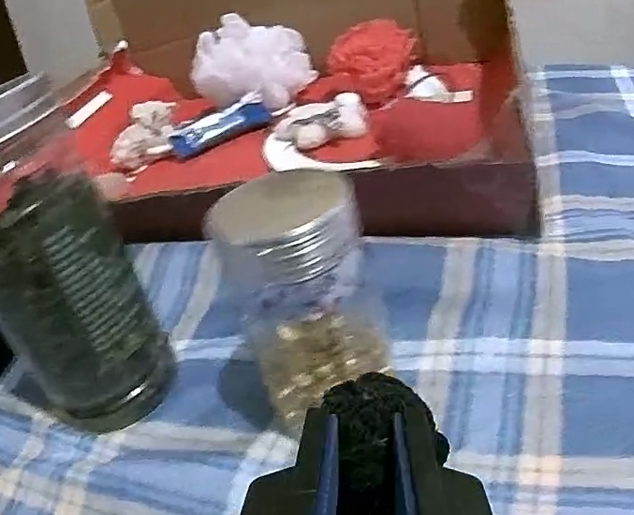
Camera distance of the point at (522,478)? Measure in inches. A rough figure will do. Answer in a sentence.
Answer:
The z-distance from the camera to the point at (522,478) is 6 in.
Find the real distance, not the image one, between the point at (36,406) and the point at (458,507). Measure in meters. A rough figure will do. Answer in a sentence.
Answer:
The vector from the point at (36,406) to the point at (458,507) has a length of 0.20 m.
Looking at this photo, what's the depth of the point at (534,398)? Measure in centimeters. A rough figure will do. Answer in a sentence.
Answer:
The estimated depth of the point at (534,398) from the camera is 17 cm.
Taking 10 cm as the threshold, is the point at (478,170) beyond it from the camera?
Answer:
Yes.
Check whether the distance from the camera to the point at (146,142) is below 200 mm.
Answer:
No.
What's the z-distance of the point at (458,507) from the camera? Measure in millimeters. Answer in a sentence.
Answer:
Along the camera's viewing axis, the point at (458,507) is 85 mm out.
